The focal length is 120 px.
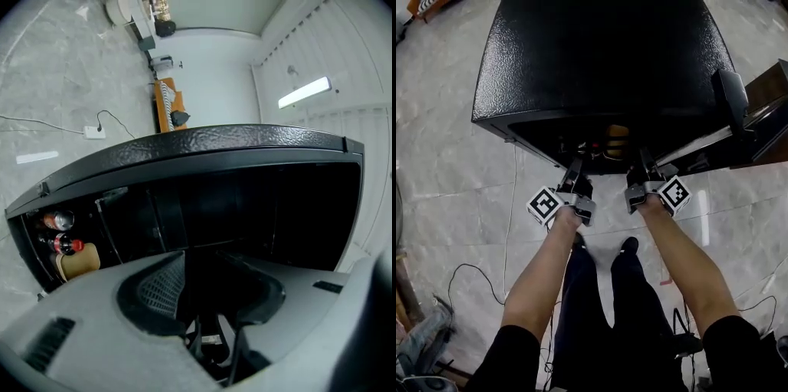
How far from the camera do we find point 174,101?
2202 millimetres

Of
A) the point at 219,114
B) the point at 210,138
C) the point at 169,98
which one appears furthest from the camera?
the point at 219,114

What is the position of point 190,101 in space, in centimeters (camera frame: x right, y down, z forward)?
(-13.5, -229.7, 233.5)

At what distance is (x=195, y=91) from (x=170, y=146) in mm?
3324

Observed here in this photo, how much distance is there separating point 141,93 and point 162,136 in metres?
2.44

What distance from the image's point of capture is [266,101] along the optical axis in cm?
217.2

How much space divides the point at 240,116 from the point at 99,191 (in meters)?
3.38

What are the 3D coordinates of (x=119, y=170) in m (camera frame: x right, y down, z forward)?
(-0.062, -0.021, 0.083)

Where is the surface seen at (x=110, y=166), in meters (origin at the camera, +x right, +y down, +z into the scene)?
(-0.071, -0.024, 0.082)

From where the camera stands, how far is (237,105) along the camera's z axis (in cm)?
238.5

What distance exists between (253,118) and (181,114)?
1897mm

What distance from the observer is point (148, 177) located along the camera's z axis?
3.33 inches

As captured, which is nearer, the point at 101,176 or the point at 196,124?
the point at 101,176

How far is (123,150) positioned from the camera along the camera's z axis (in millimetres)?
79

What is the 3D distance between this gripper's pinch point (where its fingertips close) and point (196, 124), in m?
3.02

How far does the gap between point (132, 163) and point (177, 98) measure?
3.14 m

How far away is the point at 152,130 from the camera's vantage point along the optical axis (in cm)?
200.1

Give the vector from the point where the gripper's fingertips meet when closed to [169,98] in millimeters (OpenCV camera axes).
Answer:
(-590, -2145, 1897)

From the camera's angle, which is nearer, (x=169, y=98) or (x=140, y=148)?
(x=140, y=148)

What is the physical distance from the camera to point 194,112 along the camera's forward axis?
8.005 ft

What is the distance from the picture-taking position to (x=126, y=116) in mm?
1115

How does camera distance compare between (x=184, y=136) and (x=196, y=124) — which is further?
(x=196, y=124)

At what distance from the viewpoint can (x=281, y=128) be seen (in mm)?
74

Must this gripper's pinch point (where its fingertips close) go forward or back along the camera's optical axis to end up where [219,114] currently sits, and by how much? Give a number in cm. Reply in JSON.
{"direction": "forward", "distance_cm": 235.6}

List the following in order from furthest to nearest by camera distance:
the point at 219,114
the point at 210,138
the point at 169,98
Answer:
1. the point at 219,114
2. the point at 169,98
3. the point at 210,138

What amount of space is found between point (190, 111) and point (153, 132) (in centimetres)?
113.4
